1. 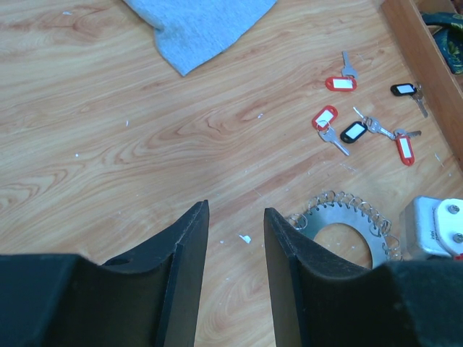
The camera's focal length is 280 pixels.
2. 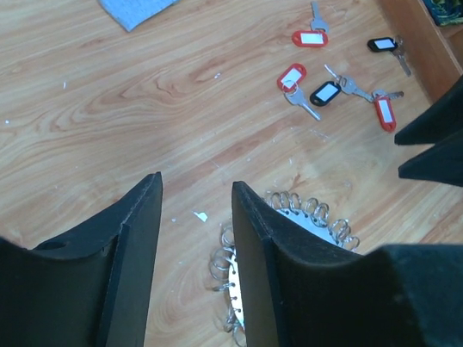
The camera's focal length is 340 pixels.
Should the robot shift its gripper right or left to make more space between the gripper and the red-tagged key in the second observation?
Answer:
left
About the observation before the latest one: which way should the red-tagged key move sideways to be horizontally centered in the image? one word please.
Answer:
left
